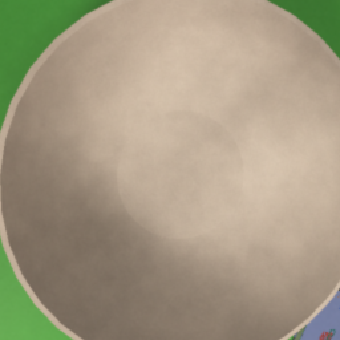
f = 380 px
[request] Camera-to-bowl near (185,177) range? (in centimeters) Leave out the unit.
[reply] 21.2
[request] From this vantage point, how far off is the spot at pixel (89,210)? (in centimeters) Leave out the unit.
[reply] 19.9
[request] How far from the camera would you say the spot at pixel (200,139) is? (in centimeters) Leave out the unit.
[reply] 21.1
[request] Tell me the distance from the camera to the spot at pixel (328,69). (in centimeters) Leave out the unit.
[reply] 16.4
